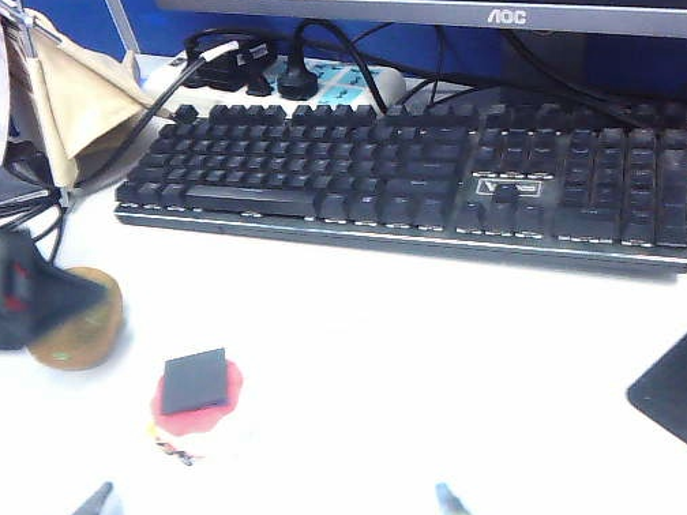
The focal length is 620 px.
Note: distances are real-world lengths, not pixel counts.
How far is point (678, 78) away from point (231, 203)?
0.376 m

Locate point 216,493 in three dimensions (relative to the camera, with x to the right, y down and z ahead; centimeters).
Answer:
(-6.9, 12.8, 33.9)

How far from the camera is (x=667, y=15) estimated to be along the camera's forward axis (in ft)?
1.135

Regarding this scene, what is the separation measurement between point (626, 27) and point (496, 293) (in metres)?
0.176

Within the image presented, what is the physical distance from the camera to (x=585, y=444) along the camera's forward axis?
32.6 centimetres

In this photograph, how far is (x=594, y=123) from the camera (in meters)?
0.442

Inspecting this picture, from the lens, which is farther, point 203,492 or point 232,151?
point 232,151

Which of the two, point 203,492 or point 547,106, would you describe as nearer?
point 203,492

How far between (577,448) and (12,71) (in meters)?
0.529

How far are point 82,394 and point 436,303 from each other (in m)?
0.240

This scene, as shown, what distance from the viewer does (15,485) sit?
36.3cm

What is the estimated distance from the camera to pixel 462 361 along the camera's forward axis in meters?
0.376

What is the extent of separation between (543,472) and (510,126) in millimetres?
253

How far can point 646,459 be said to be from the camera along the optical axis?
316 millimetres

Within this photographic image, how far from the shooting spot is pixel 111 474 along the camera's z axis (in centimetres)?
35.8

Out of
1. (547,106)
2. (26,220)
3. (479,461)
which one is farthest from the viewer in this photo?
(26,220)

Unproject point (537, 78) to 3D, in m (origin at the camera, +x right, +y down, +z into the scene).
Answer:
(0.149, -0.137, 0.476)

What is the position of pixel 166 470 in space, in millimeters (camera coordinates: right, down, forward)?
(-100, 121, 355)

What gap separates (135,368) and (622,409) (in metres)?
0.298

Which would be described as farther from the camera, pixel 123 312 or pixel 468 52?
pixel 468 52

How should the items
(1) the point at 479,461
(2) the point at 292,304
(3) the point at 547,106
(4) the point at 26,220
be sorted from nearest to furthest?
(1) the point at 479,461
(2) the point at 292,304
(3) the point at 547,106
(4) the point at 26,220

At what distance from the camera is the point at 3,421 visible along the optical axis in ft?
1.312

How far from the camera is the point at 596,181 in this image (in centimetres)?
40.9
